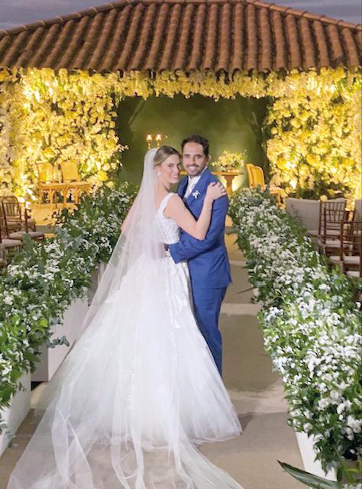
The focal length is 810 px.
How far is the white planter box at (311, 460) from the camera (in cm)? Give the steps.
Edge pixels: (296, 432), (328, 479)
Physical size ≈ 26.3 cm
Size in pixels = sqrt((328 - 296)^2 + (479 - 432)^2) = 57 px
Depth = focal length * physical size / size in pixels = 810 * 26.3 / 57 = 373.7 cm
